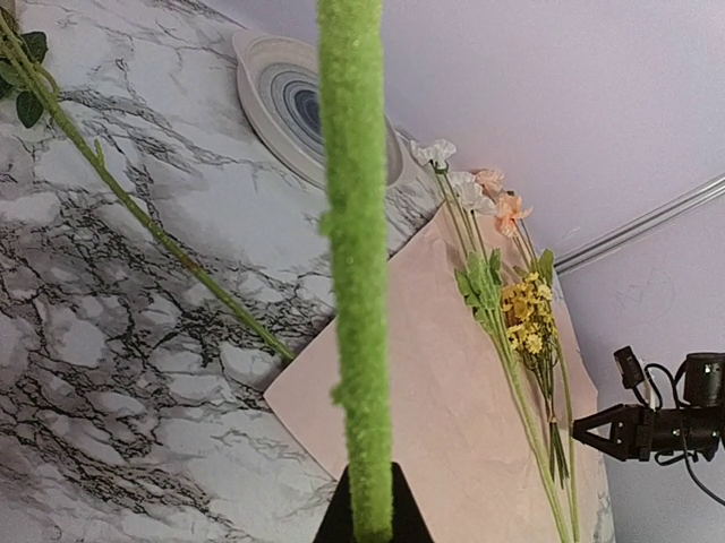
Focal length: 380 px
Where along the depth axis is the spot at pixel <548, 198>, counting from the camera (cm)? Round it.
65 centimeters
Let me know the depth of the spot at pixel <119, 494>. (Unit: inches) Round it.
5 inches
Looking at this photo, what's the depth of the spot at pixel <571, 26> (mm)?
357 millimeters
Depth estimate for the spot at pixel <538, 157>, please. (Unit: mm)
560 millimeters
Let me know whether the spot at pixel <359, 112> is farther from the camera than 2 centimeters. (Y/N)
Y
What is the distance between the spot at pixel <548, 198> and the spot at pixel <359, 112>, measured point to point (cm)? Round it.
71 centimeters
